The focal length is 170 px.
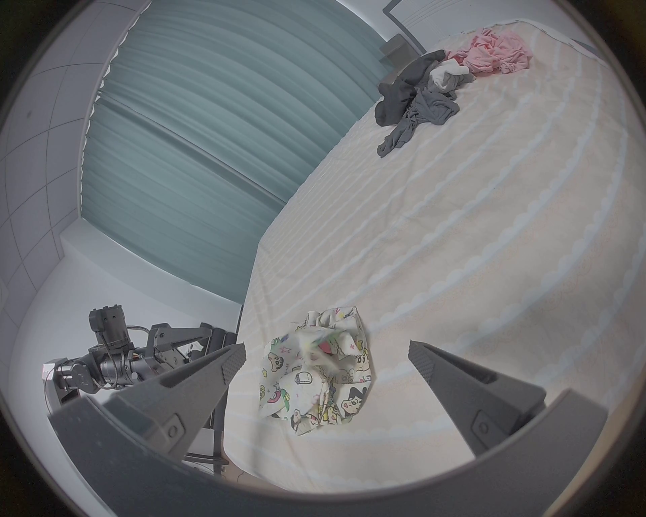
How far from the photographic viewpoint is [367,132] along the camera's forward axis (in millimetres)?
690

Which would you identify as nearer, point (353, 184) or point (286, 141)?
point (353, 184)

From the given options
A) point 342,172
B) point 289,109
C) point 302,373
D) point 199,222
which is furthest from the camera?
point 199,222

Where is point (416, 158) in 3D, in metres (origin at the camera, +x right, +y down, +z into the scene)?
(0.224, -0.240, 0.350)

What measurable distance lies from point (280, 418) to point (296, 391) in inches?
4.73

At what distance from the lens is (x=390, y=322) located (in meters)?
0.24

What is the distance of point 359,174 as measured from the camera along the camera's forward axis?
0.55 meters

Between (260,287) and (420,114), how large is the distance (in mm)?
924

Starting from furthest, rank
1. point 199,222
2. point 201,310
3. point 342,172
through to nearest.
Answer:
point 201,310
point 199,222
point 342,172

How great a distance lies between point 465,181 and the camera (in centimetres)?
22.5

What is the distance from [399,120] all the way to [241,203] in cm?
145.0

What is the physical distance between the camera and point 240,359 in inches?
3.40

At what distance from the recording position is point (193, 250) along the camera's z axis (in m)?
1.70

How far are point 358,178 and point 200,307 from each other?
2314 millimetres

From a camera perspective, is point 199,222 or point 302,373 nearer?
point 302,373

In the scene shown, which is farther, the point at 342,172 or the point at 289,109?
the point at 289,109

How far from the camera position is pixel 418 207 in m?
0.29

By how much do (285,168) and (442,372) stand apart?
160.0 cm

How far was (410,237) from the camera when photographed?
0.28 meters

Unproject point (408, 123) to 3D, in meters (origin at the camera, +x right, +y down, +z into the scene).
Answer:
(0.251, -0.395, 0.393)

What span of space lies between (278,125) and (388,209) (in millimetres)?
1321

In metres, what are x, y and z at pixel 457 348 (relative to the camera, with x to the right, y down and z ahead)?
(0.151, 0.100, 0.153)

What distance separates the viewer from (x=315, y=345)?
0.828 ft
